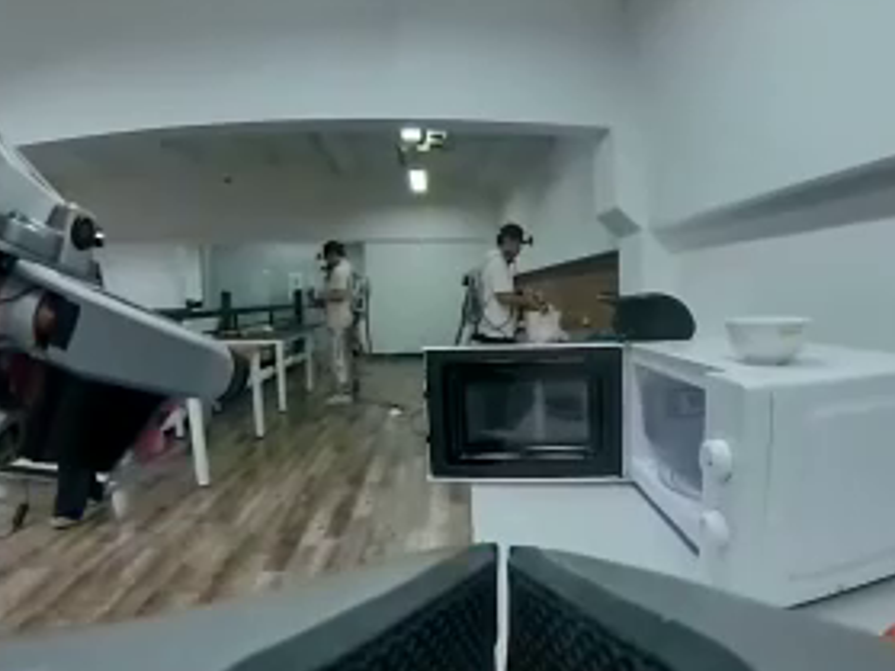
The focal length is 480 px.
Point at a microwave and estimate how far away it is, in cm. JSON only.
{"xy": [508, 409], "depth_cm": 85.7}
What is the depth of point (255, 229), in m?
5.113
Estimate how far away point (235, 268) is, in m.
5.173
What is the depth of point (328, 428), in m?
3.963
